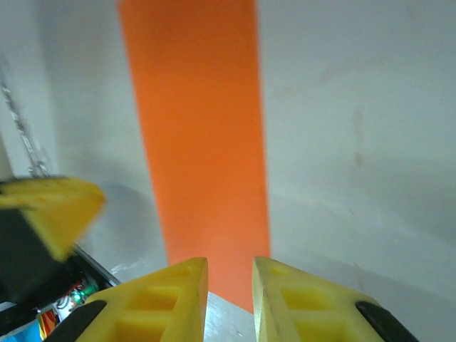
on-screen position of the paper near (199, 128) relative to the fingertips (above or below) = above
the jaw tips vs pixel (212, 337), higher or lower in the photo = higher
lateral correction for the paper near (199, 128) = left
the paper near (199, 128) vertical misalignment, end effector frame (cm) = 2.1 up
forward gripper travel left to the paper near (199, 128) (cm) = 8.7
